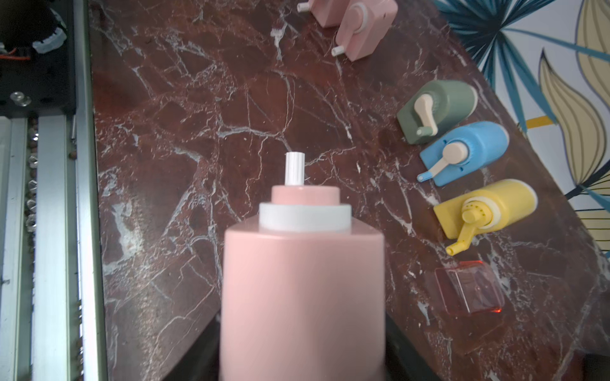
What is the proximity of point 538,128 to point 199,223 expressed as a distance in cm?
65.9

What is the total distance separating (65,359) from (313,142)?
0.30m

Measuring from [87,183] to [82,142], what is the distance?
4.6 centimetres

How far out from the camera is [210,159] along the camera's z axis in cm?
25.2

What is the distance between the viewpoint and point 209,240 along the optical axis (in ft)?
0.73

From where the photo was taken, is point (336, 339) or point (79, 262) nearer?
point (336, 339)

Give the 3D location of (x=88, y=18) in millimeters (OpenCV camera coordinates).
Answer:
(-274, -204, 276)

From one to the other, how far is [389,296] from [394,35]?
46.7 cm

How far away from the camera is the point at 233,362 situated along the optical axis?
0.216 feet

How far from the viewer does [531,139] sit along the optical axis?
0.46 metres

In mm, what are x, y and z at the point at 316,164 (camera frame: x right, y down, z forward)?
(23, -29, 288)

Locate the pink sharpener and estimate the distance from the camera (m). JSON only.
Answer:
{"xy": [301, 280], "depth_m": 0.064}

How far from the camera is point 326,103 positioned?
12.99 inches

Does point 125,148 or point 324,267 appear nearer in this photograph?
point 324,267

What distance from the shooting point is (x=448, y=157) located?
281 mm

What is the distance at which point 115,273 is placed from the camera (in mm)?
193

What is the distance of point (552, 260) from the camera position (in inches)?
13.27

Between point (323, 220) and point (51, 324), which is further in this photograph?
point (51, 324)
